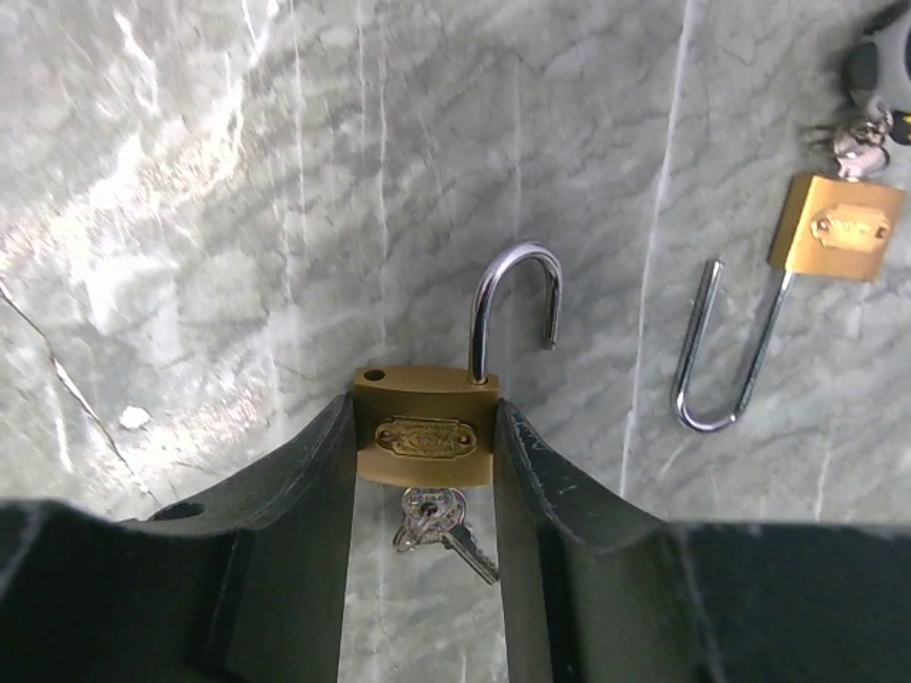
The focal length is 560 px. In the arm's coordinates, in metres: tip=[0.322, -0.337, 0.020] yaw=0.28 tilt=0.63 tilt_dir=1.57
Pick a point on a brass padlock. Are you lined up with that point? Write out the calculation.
Brass padlock: at (424, 427)
Going straight down, the gripper lands at: (431, 411)
Offset right in the image ≈ -0.003 m
Offset up in the image ≈ -0.001 m
Image right, in the arm's axes = (cos(yaw), sin(yaw)) = (cos(0.28), sin(0.28)) = (0.961, 0.276)
Image up, in the arm's axes = (-sin(yaw), cos(yaw)) = (-0.276, 0.961)
Move = offset right × image right + offset up × image up = -0.003 × (0.961, 0.276) + (-0.001) × (-0.276, 0.961) = (-0.003, -0.002) m
New position = tip + move = (0.322, -0.337) + (-0.003, -0.002) = (0.319, -0.339) m
Distance to move = √((-0.003)² + (-0.002)²) = 0.004 m
Lined up (within 0.02 m)? 0.004 < 0.02, so yes
